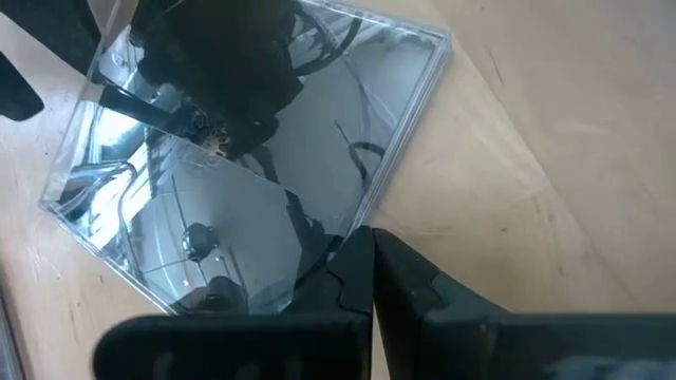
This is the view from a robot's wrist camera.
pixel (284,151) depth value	11.5 cm.
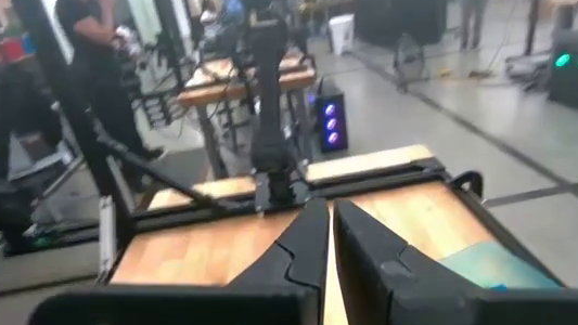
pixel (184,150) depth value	334.0 cm.
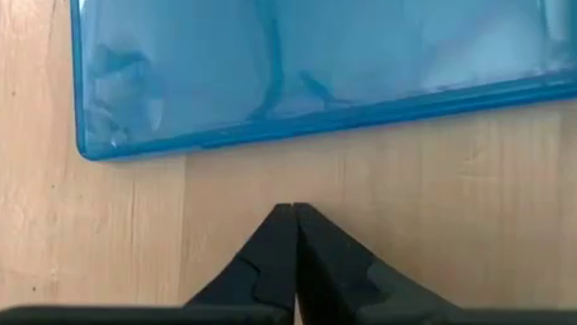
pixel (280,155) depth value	10.1 cm.
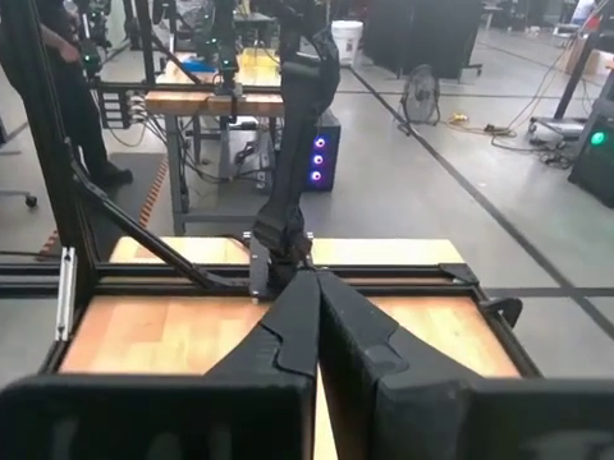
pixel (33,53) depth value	49.6 cm.
